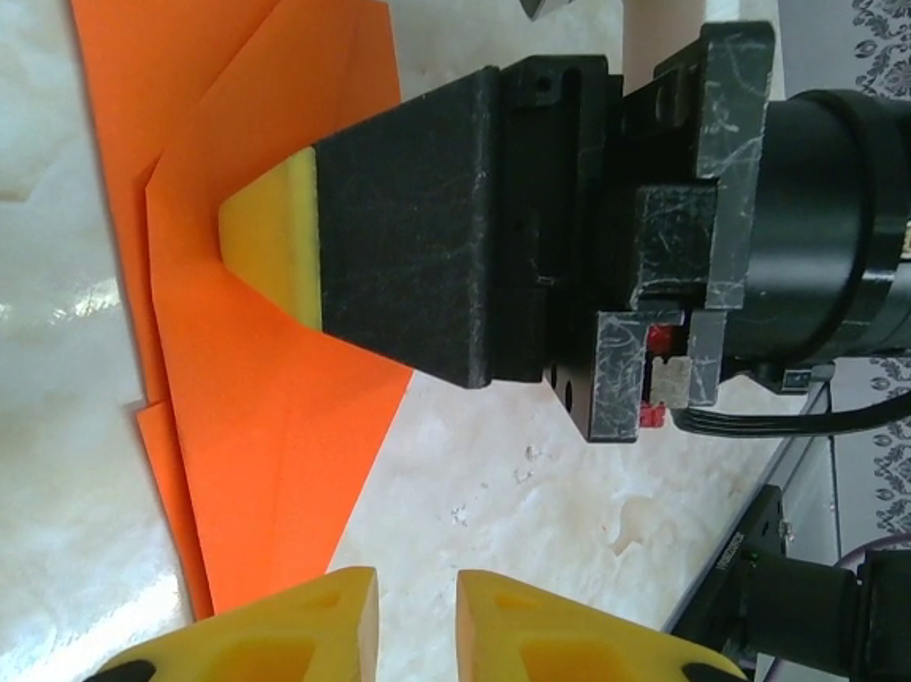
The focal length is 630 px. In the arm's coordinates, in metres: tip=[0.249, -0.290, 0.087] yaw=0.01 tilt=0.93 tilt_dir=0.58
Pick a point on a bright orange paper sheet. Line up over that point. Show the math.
Bright orange paper sheet: pixel (263, 424)
Where the gripper would land: (180, 518)
Error right in the picture ≈ 0.022 m
Error up in the picture ≈ 0.021 m
Picture right, in the arm's axes = (cos(yaw), sin(yaw)) = (cos(0.01), sin(0.01)) = (1.000, 0.010)
Picture up, in the arm's axes = (-sin(yaw), cos(yaw)) = (-0.010, 1.000)
Move = error right × picture right + error up × picture up = 0.022 × (1.000, 0.010) + 0.021 × (-0.010, 1.000) = (0.022, 0.021) m
Goal = tip + move = (0.249, -0.290) + (0.022, 0.021) = (0.271, -0.269) m
Distance to move = √(0.022² + 0.021²) = 0.030 m
Already lined up (within 0.02 m)? 0.030 ≥ 0.02, so no
